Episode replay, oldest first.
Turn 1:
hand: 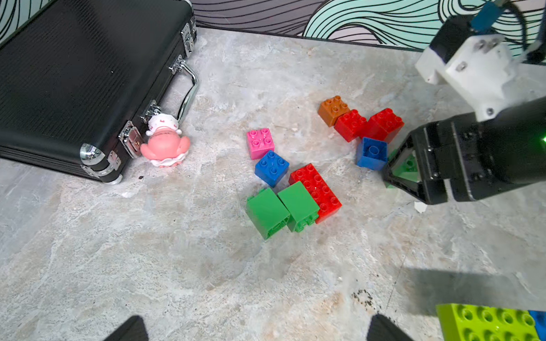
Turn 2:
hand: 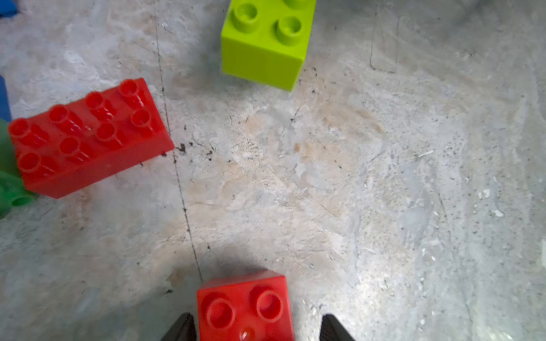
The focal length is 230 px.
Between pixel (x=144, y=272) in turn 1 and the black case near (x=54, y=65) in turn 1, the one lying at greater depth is the black case near (x=54, y=65) in turn 1.
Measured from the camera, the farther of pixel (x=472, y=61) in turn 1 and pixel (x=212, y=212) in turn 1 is pixel (x=212, y=212) in turn 1.
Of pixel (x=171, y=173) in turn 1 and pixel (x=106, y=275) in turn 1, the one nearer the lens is pixel (x=106, y=275) in turn 1.
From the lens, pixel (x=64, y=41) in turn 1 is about 0.312 m away.
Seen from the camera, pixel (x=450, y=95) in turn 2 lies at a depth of 0.169 m.
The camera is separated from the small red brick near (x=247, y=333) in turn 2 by 0.075 m.
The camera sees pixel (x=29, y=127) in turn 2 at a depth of 0.097 m.
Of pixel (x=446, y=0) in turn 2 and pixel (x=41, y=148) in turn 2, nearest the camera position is pixel (x=41, y=148) in turn 2.
